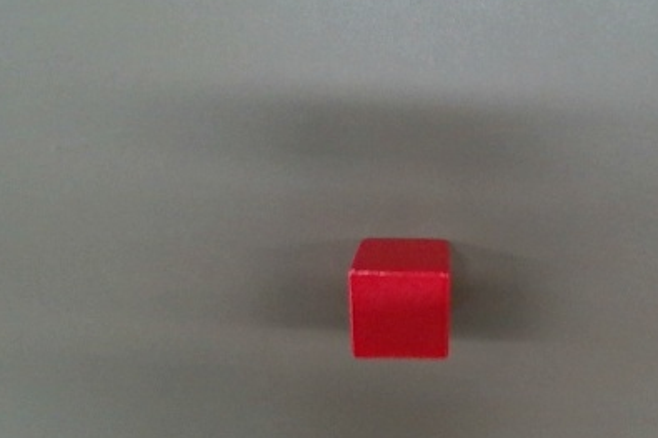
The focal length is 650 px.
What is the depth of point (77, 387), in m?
0.396
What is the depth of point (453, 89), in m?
0.328
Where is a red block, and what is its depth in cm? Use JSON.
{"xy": [400, 275], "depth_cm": 31.1}
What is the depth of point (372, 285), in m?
0.312
